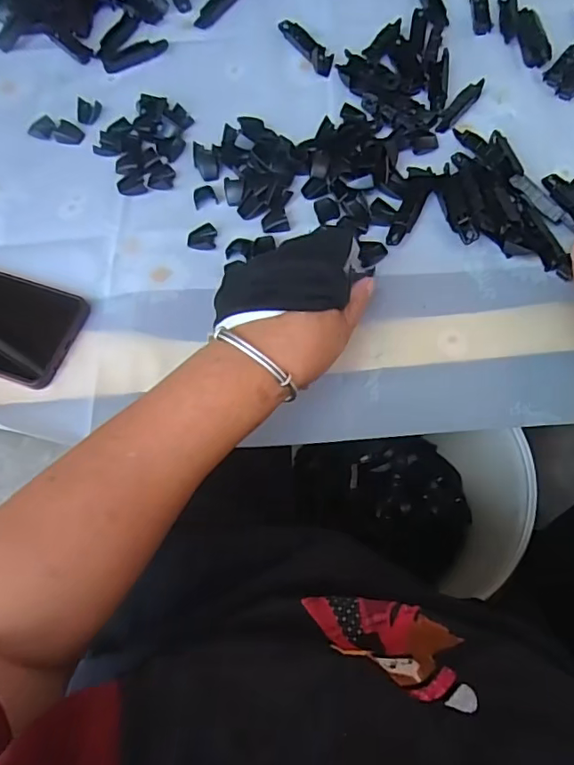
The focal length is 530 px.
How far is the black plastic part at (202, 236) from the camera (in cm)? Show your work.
Edge pixels: (187, 236), (217, 236)
Real size ≈ 2.4 cm
Size in the image = 217 - 187 = 30 px
Depth = focal length × real size / size in the image = 530 × 2.4 / 30 = 42.4 cm
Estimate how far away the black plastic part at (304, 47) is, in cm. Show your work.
Edge pixels: (281, 21), (331, 71)
Real size ≈ 6.7 cm
Size in the image = √((331 - 281)² + (71 - 21)²) = 71 px
Depth = focal length × real size / size in the image = 530 × 6.7 / 71 = 50.0 cm
